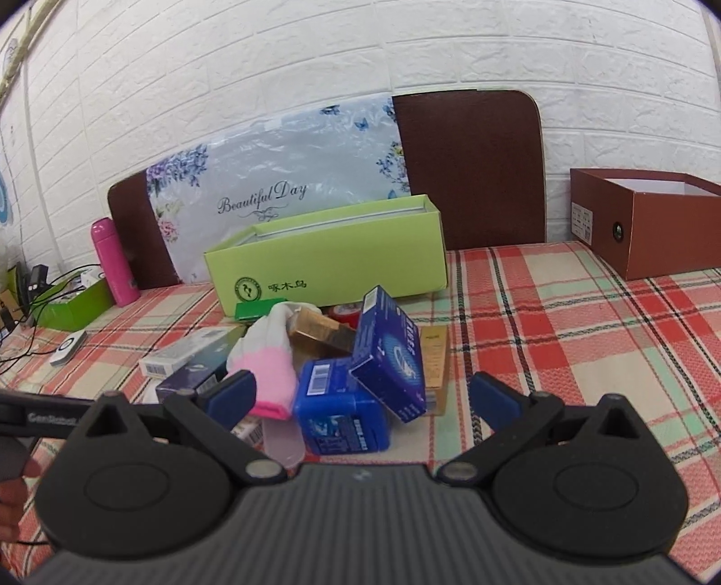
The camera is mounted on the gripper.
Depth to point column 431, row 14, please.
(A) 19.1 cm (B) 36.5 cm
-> B
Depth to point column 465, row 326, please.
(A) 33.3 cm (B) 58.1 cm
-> A
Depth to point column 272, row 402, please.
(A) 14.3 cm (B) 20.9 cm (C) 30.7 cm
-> B
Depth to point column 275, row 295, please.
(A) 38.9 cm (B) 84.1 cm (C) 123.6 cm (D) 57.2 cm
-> A
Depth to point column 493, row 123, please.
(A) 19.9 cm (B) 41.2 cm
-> B
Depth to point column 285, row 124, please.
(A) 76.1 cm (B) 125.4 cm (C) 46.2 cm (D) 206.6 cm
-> C
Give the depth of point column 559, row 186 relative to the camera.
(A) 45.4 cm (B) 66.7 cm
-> A
